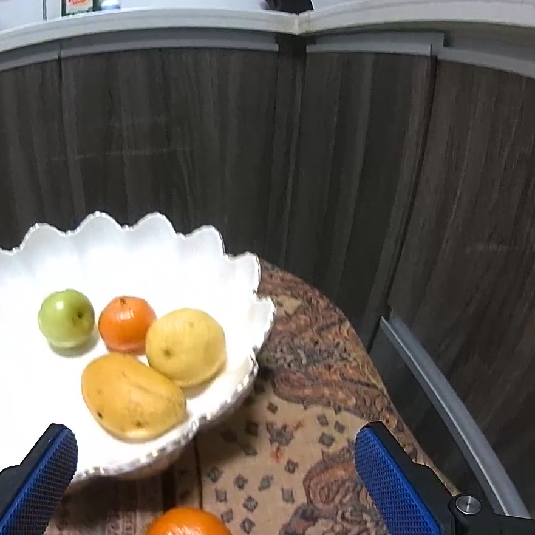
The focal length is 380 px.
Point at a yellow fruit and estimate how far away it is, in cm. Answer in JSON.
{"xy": [136, 402], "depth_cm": 21.6}
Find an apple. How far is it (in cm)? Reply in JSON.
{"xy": [65, 317], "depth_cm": 27.5}
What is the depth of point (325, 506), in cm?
19.7
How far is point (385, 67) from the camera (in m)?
0.341
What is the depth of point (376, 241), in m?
0.446
